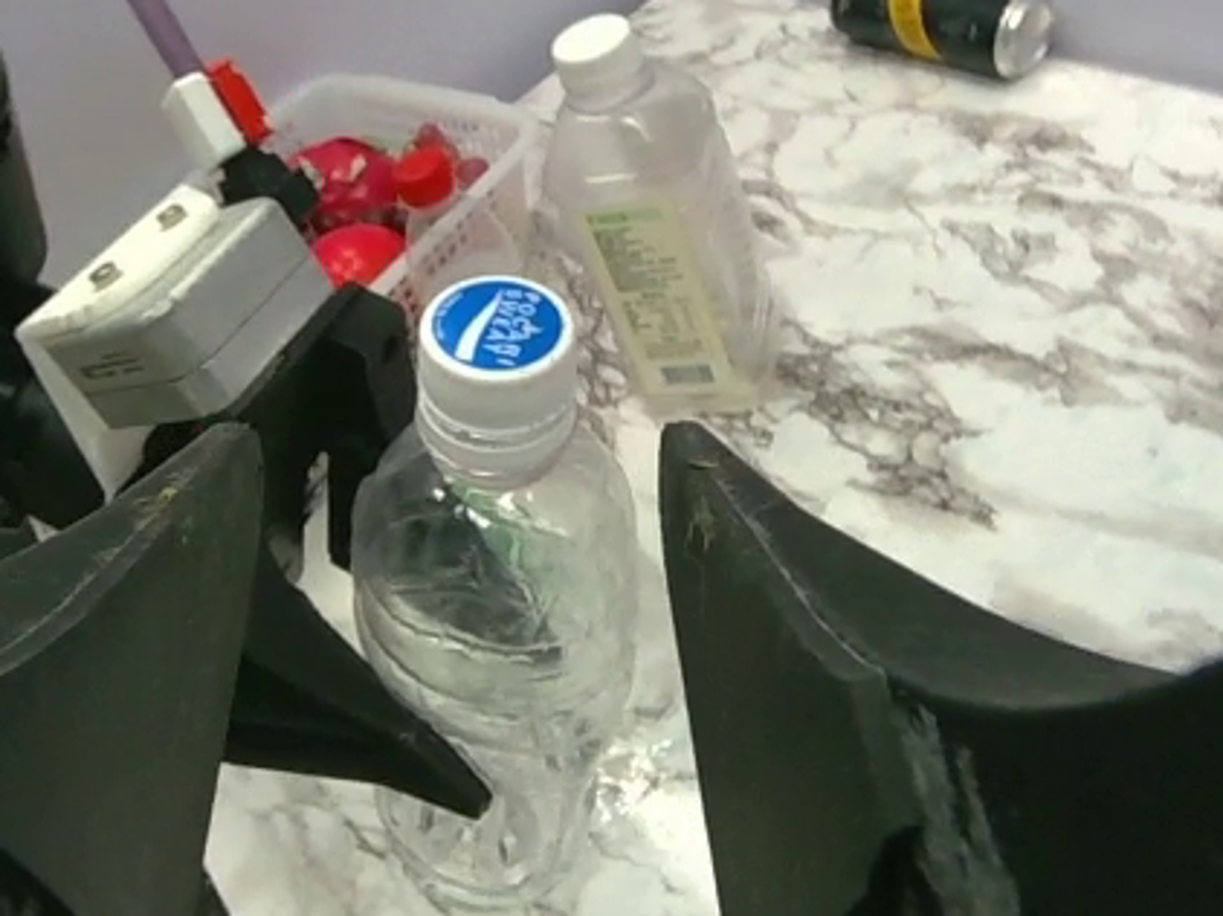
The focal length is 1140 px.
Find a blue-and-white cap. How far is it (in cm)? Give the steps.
Pixel: (499, 357)
Endpoints: (497, 276), (497, 468)
Size in the image = 468 - 276 = 192 px
Physical size ≈ 3.6 cm
Distance = focal length · physical size / size in the image = 1140 · 3.6 / 192 = 21.4 cm
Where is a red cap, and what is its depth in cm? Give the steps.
Pixel: (236, 91)
Endpoints: (218, 62), (264, 139)
Size in the image = √((264 - 218)² + (139 - 62)²) = 90 px
Physical size ≈ 1.8 cm
Distance = focal length · physical size / size in the image = 1140 · 1.8 / 90 = 22.8 cm
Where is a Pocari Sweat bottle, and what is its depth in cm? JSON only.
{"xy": [491, 517], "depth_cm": 22.4}
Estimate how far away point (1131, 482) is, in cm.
51.7
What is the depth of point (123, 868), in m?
0.094
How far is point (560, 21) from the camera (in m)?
1.016
